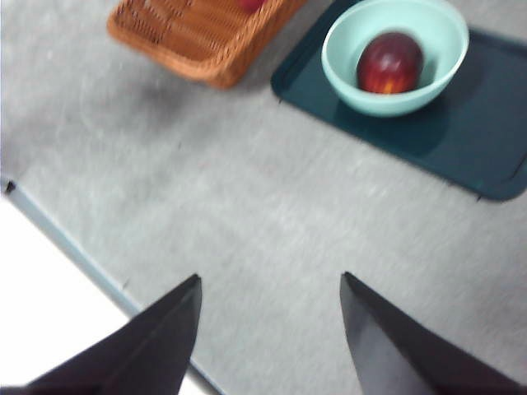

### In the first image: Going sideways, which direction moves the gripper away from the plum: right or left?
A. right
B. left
B

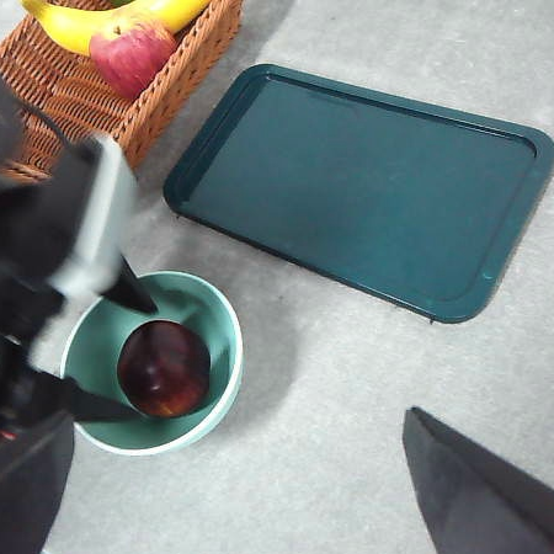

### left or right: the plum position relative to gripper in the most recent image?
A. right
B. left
B

